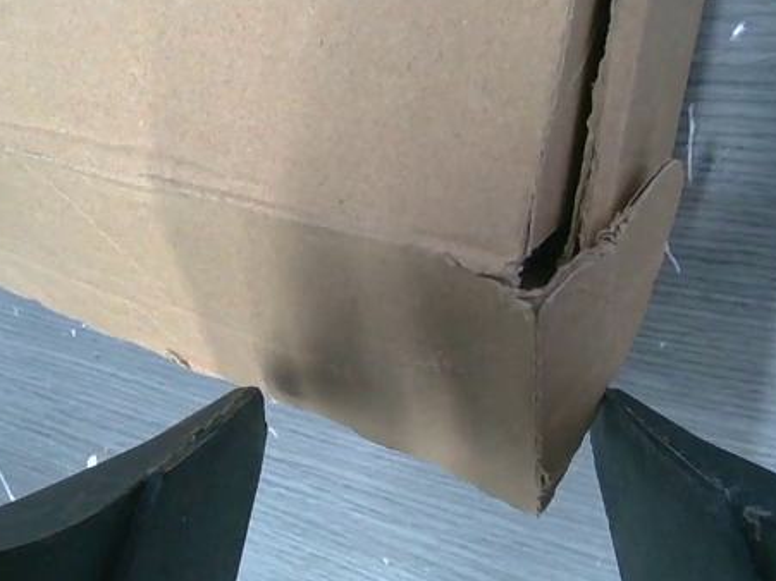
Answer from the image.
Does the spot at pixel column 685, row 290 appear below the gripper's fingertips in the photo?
no
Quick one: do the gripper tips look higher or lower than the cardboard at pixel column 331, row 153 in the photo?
lower
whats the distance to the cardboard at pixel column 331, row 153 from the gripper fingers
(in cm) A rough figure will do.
7
